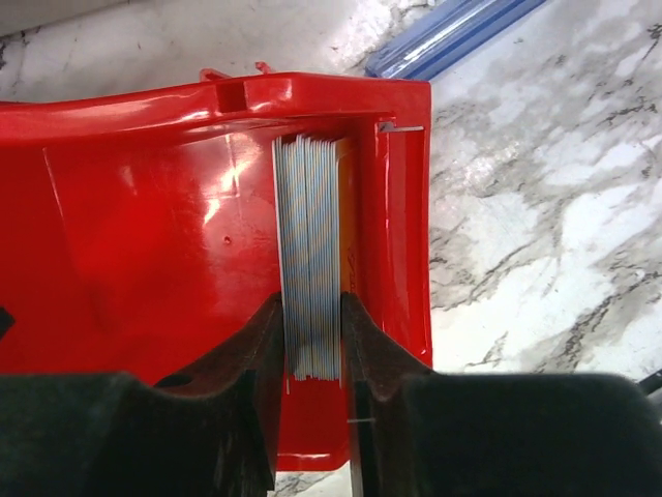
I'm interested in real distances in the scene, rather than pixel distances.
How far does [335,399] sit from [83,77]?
0.563ft

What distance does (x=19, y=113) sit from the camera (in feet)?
0.34

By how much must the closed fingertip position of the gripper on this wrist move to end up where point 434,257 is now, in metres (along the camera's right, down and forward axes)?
(0.053, -0.017, 0.042)

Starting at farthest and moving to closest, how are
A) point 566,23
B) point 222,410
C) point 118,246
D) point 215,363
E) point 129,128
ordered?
1. point 118,246
2. point 566,23
3. point 129,128
4. point 215,363
5. point 222,410

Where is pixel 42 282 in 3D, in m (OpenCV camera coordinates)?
(-0.125, 0.013, 0.173)

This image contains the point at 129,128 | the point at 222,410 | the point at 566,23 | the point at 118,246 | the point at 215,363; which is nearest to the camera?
the point at 222,410

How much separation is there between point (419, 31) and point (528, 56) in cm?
4.8

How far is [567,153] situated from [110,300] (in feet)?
0.72

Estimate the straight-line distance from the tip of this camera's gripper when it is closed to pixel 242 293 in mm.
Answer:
59

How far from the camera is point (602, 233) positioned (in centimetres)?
18.3

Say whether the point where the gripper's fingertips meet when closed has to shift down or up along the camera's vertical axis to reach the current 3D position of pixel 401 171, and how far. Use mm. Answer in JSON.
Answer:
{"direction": "up", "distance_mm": 46}

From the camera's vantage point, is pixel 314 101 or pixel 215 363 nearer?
pixel 215 363

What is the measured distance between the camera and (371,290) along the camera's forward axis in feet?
0.51

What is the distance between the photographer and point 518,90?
167 millimetres

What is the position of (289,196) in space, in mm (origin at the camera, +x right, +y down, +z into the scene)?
(-14, -17, 125)

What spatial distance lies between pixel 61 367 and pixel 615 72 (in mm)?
264

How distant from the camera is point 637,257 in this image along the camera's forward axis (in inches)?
7.30

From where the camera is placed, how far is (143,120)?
10.5 centimetres

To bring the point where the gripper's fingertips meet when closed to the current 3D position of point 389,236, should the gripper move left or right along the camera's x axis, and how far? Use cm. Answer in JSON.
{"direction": "right", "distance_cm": 2.5}

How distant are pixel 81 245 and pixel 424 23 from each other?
17.5 centimetres

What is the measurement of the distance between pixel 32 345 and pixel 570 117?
0.801ft

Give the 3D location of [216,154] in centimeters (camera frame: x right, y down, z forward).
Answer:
(-5.0, -4.1, 17.2)

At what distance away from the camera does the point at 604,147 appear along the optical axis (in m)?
0.17

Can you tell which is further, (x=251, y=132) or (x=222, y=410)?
(x=251, y=132)

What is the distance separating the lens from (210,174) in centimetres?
17.5

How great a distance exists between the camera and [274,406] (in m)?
0.11

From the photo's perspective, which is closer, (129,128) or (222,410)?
(222,410)
